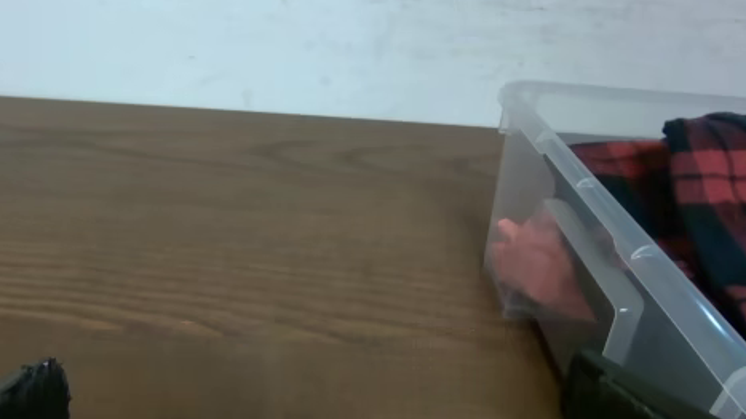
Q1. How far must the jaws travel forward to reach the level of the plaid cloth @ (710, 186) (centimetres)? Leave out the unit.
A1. 15.3

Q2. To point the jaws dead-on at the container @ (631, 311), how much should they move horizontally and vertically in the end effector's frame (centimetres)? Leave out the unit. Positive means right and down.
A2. (13.8, 6.5)

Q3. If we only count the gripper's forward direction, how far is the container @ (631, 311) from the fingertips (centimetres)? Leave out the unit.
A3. 10.3

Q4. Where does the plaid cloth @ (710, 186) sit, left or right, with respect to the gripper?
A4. right

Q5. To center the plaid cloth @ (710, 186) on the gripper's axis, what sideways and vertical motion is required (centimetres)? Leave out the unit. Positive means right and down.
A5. (19.5, 3.1)

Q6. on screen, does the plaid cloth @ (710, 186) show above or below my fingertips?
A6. above

